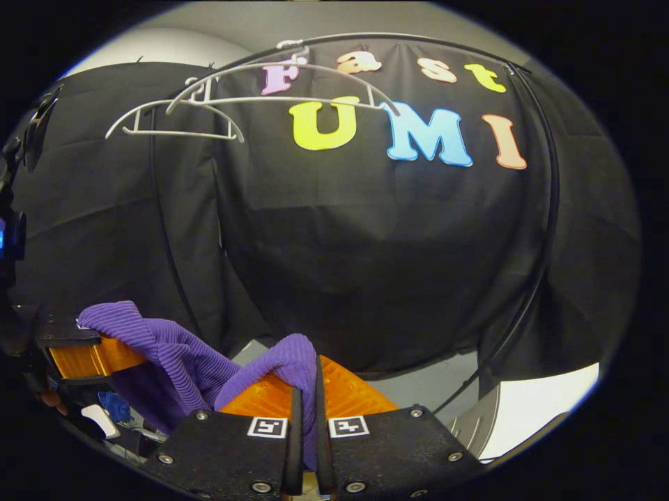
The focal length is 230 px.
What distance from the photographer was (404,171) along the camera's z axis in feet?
2.393

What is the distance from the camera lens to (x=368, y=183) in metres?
0.775

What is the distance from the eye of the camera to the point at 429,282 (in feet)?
2.567

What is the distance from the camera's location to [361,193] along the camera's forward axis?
2.582 feet

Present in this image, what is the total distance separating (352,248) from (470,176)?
21.63 inches

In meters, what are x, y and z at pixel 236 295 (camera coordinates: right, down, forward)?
(-0.498, 0.262, 1.043)

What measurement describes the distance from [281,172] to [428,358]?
4.040 ft

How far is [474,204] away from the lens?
68.3cm

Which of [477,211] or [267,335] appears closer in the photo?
[477,211]

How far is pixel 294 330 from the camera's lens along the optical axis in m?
0.929

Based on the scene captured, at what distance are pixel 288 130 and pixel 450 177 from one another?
0.695m

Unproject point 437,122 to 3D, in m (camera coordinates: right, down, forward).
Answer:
(0.418, -0.559, 0.659)

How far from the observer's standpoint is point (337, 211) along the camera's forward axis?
0.818 m

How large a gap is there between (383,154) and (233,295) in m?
1.017

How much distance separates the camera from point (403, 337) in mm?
862

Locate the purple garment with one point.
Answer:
[178,351]

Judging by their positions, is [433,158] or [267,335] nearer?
[433,158]
